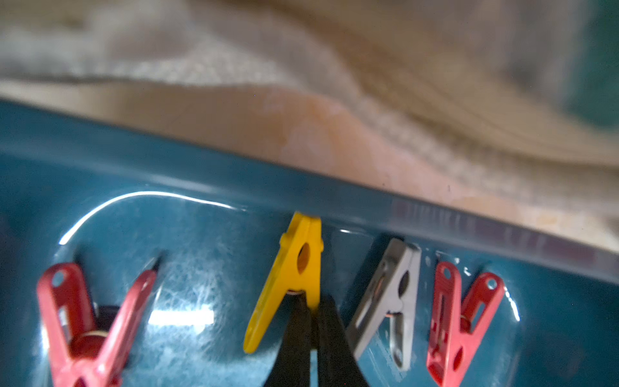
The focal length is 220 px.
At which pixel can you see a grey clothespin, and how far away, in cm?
(392, 301), 9.5 cm

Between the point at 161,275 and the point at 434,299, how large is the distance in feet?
0.414

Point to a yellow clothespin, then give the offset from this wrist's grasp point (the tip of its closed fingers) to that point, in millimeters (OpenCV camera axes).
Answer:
[294,277], offset (-7, -20, -13)

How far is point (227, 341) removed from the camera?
0.309ft

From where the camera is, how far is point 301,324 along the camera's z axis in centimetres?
7.4

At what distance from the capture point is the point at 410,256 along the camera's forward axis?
96 millimetres

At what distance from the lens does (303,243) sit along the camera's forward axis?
3.30 inches

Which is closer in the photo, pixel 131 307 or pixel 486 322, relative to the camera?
pixel 131 307

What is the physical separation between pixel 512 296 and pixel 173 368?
0.168 meters

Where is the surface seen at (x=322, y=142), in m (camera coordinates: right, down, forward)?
(0.005, -0.021, 0.099)

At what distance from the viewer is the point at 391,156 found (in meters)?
0.105

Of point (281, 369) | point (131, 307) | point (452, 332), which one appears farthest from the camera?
point (452, 332)

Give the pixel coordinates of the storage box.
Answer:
(234, 167)

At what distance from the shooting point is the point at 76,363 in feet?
0.249

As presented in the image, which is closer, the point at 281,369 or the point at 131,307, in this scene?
the point at 281,369

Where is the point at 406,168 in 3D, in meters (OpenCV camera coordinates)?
(0.047, -0.010, 0.107)

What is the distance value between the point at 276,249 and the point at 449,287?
84mm

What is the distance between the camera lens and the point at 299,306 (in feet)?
0.275

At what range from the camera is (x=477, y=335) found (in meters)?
0.105

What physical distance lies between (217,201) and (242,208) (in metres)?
0.010
